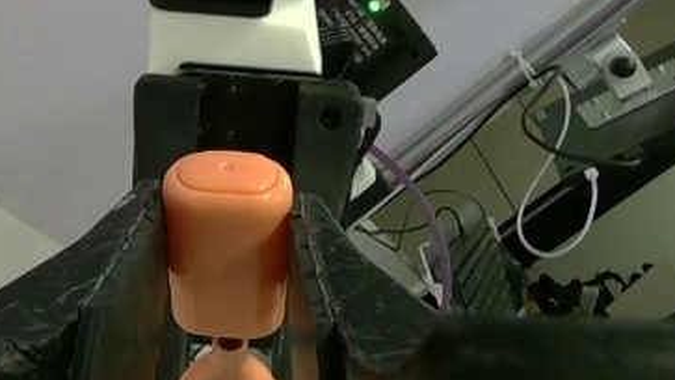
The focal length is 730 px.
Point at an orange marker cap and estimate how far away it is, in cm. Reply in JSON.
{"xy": [229, 200], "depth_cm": 12.8}
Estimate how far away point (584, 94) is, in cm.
77.9
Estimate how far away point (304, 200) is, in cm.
13.4
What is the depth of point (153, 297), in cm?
12.6
